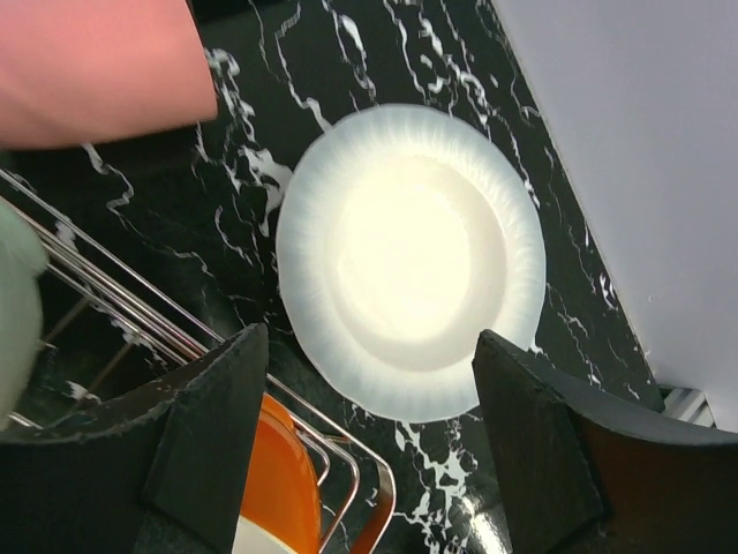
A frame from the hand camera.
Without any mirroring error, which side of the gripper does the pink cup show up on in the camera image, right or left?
left
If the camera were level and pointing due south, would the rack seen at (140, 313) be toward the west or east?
east
